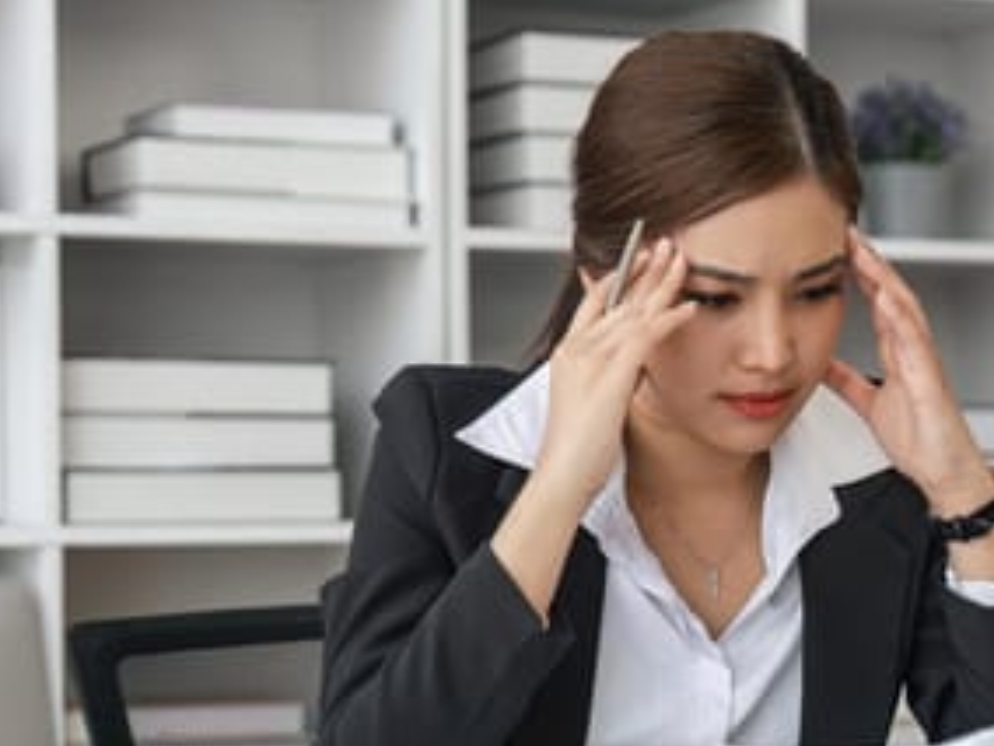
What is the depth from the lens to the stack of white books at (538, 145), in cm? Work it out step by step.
Opposite edges: (550, 32), (550, 236)
True span across the line of sight ≈ 25.7 cm
Apparent span = 236 − 32 = 204 px
Focal length ≈ 2700 px
Depth = focal length × true span ÷ apparent span = 2700 × 25.7 ÷ 204 = 340.1 cm
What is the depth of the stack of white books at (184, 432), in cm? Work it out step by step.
Opposite edges: (60, 442), (337, 442)
True span across the line of sight ≈ 33.0 cm
Apparent span = 337 − 60 = 277 px
Depth = focal length × true span ÷ apparent span = 2700 × 33.0 ÷ 277 = 321.7 cm
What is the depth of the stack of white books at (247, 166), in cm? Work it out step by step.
Opposite edges: (81, 155), (412, 172)
True span across the line of sight ≈ 40.1 cm
Apparent span = √((412 − 81)² + (172 − 155)²) = 331 px
Depth = focal length × true span ÷ apparent span = 2700 × 40.1 ÷ 331 = 327.1 cm
